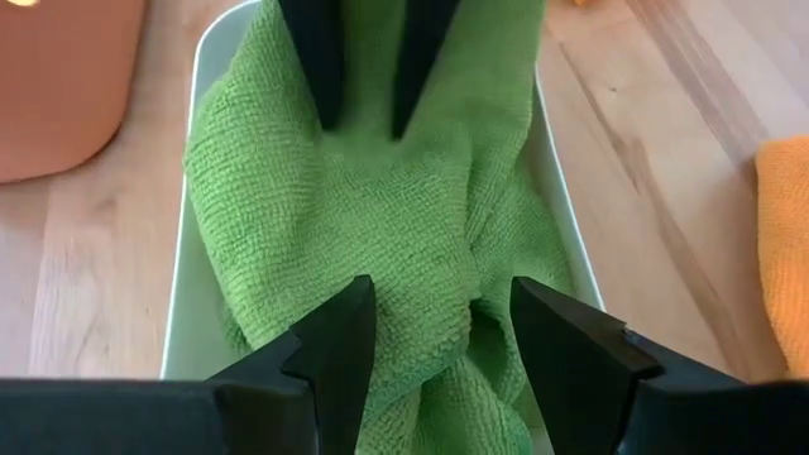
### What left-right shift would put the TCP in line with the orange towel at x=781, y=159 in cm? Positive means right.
14.7

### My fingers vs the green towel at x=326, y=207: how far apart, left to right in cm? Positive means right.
-3.5

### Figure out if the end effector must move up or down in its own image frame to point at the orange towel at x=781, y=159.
up

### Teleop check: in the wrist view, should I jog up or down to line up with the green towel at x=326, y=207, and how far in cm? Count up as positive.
1.9

